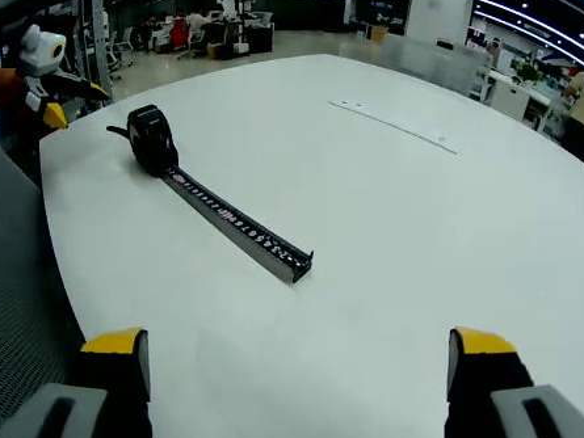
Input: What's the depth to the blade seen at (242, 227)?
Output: Estimated at 0.269 metres.
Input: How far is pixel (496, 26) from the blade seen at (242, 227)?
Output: 7.303 metres
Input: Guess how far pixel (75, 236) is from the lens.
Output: The camera is 0.253 metres from pixel (75, 236).
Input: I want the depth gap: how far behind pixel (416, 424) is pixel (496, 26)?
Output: I'd say 3.677 metres.
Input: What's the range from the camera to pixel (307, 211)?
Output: Estimated at 0.307 metres.
